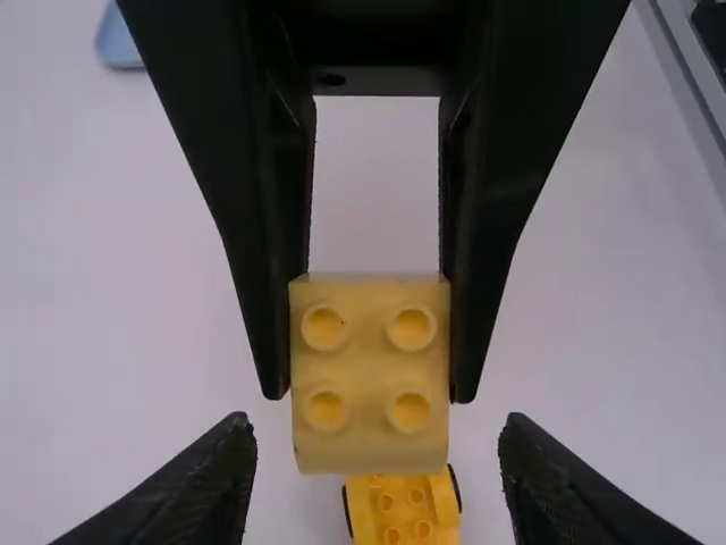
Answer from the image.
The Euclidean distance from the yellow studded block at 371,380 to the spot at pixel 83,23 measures 0.545 m.
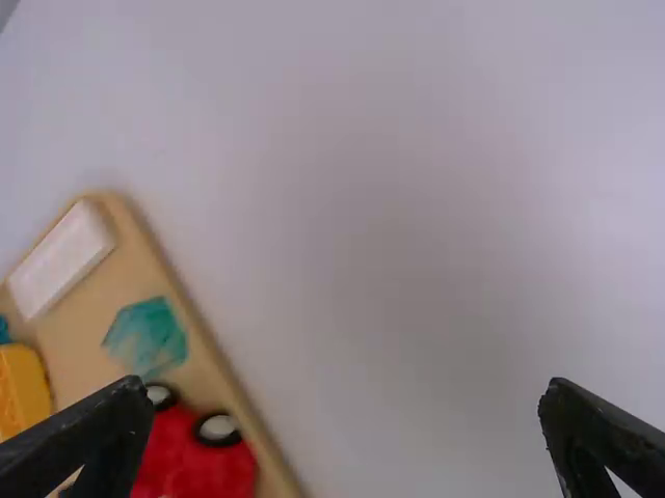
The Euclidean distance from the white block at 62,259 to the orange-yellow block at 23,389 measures 0.106 m.
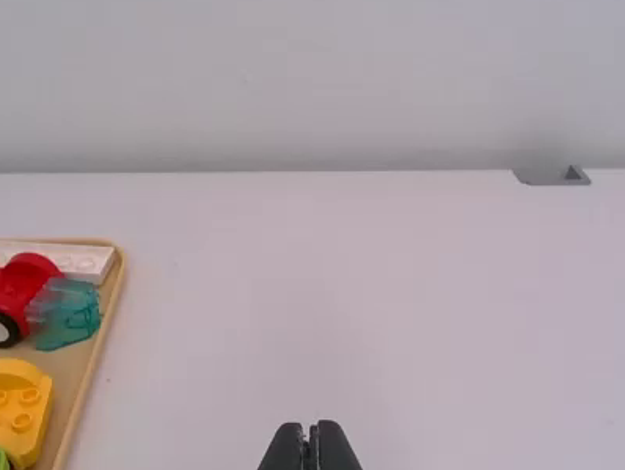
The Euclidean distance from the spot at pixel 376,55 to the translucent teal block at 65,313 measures 0.338 m.
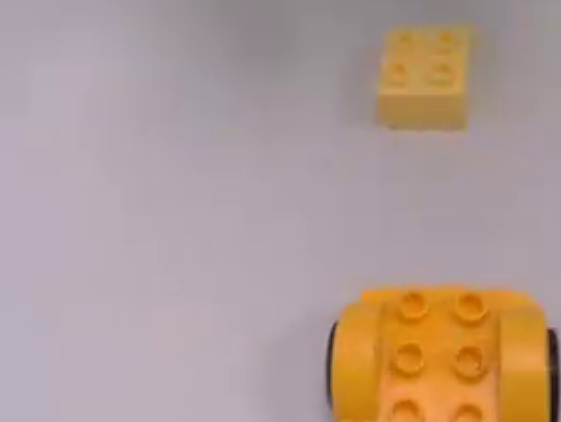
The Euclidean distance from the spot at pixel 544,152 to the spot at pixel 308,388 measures 0.116 m.
